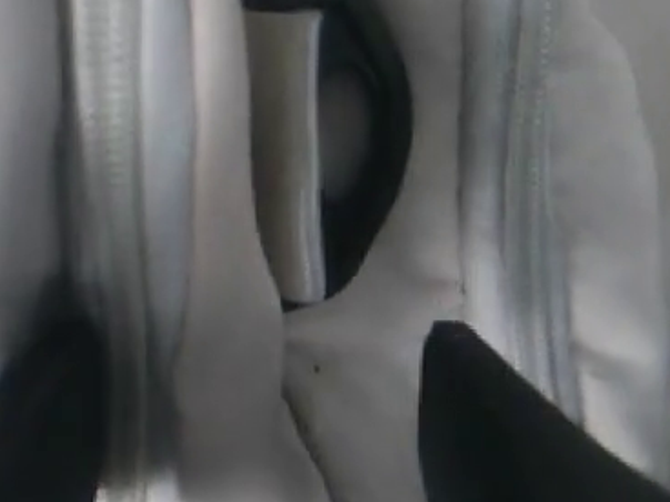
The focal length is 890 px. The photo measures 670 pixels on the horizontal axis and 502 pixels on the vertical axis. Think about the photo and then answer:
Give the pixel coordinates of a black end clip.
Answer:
(372, 144)

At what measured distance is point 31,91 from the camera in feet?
0.340

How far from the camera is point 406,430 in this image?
0.586 ft

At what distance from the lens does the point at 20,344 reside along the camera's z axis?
0.114m

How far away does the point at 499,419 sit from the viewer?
95 millimetres

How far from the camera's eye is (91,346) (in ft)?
0.364

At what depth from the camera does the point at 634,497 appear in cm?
8.2

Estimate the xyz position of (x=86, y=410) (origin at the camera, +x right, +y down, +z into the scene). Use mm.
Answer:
(-30, 19, 109)

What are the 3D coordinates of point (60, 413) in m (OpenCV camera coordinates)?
(-0.030, 0.018, 0.097)

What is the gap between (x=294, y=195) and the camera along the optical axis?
5.64 inches

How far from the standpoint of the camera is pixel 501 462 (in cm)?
9.2
